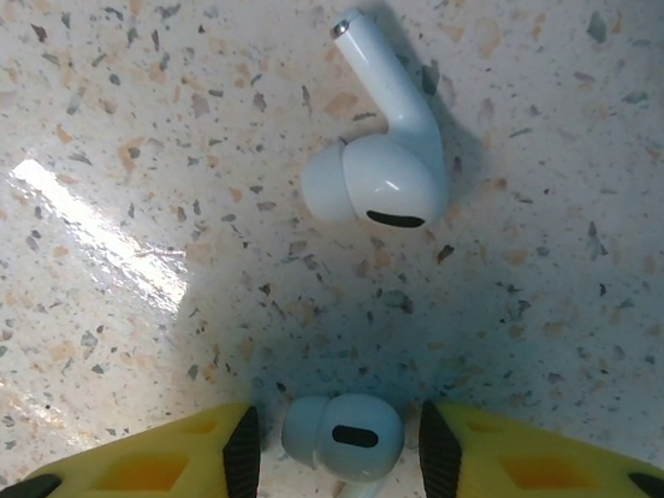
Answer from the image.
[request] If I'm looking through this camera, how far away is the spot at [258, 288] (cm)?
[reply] 8.6 centimetres
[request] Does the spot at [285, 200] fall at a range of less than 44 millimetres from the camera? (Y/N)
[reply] N
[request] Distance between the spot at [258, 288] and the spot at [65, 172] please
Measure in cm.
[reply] 3.9 centimetres
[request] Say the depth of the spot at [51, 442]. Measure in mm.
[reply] 97 millimetres
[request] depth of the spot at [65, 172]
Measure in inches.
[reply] 3.2 inches
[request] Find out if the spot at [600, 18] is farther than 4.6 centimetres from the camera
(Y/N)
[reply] Y
